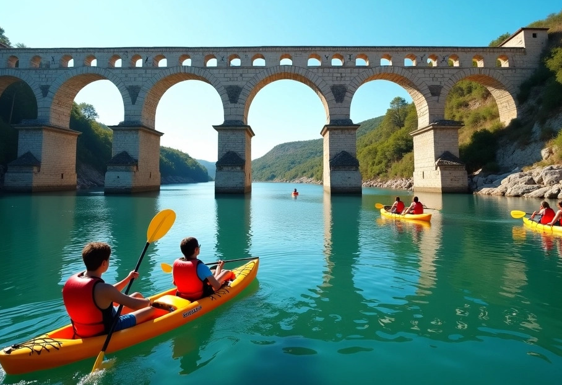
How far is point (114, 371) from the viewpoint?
9.48ft

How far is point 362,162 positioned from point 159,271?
4821 cm

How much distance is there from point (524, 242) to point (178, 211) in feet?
37.6

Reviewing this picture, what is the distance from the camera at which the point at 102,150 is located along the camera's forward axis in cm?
4699

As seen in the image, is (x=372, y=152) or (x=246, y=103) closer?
(x=246, y=103)

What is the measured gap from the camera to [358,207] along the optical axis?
49.7ft

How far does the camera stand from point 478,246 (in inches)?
278

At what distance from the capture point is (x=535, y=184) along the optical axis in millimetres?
18617

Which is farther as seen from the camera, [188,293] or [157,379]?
[188,293]

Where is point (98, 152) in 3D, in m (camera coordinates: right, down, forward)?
(-25.26, -5.69, 46.39)

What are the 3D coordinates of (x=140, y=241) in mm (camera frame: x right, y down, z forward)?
(-3121, 1065, 7611)

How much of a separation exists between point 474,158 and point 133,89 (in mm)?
25971

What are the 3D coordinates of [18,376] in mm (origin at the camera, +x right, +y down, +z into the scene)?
(-2066, 1435, 2781)

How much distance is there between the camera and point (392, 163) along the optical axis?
39.6 metres

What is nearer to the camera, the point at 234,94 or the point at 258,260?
the point at 258,260

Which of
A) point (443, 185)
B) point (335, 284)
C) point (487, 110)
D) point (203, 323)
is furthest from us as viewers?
point (487, 110)

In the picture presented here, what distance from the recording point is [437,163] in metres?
21.9

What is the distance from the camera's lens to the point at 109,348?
308 cm

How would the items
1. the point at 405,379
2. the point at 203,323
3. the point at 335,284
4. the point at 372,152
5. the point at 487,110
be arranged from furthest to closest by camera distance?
1. the point at 372,152
2. the point at 487,110
3. the point at 335,284
4. the point at 203,323
5. the point at 405,379

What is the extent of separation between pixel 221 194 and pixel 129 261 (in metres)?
16.5

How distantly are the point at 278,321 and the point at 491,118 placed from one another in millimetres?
31857

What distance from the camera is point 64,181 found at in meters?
26.0

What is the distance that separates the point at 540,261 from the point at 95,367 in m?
6.83
